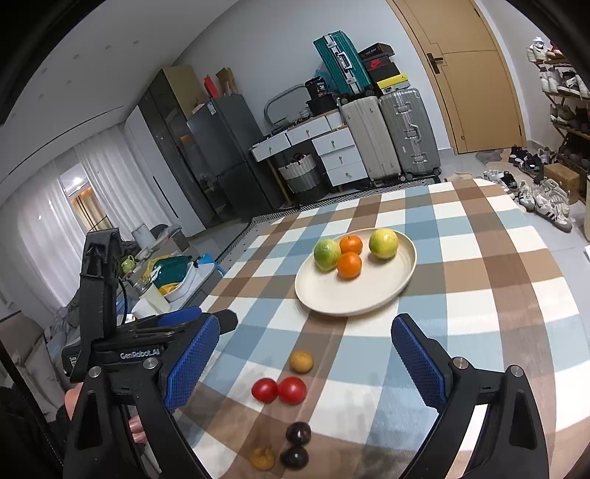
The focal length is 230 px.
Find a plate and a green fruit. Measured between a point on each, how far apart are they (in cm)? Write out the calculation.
Plate: at (324, 293), depth ≈ 36.2 cm
Green fruit: at (384, 240), depth ≈ 34.1 cm
Gap in the image plane ≈ 12.5 cm
Depth gap = 36.2 - 34.1 = 2.1 cm
Straight-line distance = √(gap in the image plane² + depth gap²) = √(12.5² + 2.1²) = 12.7 cm
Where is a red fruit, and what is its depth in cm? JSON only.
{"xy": [291, 388], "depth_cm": 21.7}
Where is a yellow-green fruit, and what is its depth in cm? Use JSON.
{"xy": [299, 360], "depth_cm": 25.2}
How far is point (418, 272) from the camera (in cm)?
31.2
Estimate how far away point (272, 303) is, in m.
0.404
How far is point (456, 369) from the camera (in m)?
0.063
